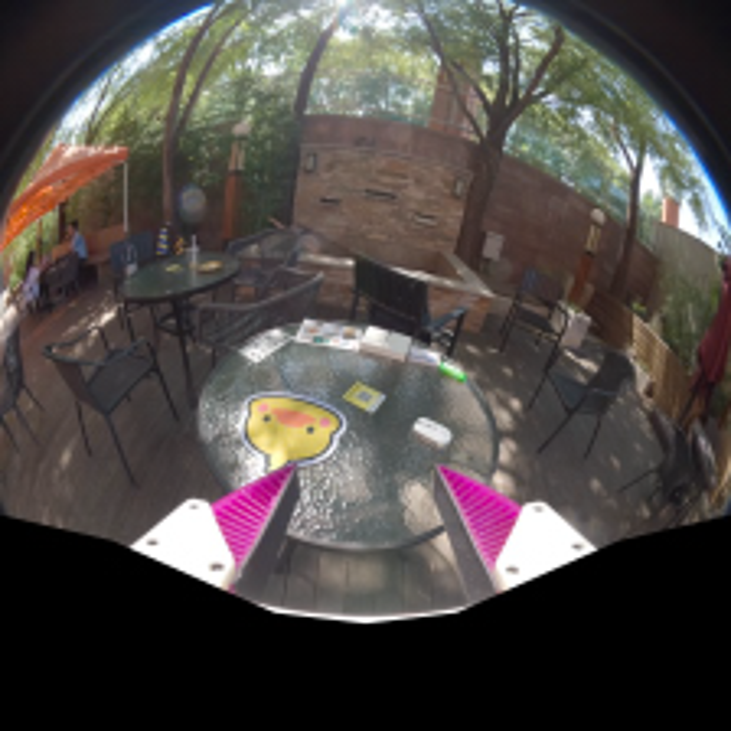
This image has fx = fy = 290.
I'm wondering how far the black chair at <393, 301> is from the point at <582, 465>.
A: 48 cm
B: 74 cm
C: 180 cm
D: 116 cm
C: 180 cm
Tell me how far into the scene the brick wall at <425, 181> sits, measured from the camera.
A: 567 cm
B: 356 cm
B: 356 cm
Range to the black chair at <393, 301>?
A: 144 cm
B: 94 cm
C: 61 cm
A: 144 cm
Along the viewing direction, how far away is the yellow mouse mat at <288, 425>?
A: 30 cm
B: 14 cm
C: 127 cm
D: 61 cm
D: 61 cm
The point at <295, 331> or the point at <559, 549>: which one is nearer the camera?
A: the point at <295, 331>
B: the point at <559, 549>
B: the point at <559, 549>
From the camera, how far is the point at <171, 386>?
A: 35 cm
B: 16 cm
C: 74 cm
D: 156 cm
D: 156 cm
